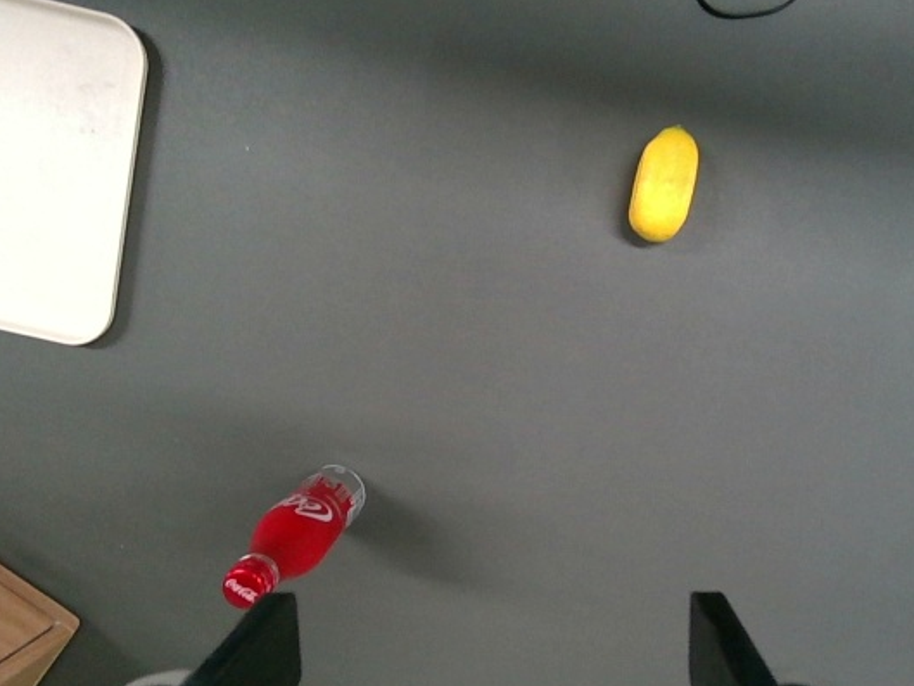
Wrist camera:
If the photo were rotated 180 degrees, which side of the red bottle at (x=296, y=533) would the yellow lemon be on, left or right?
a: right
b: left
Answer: b
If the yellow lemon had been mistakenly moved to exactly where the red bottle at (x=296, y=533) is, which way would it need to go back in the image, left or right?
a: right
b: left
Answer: a
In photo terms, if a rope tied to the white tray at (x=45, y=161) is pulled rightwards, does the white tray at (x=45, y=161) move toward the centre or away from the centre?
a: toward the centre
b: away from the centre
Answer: a
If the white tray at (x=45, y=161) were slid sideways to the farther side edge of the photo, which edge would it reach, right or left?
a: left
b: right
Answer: b
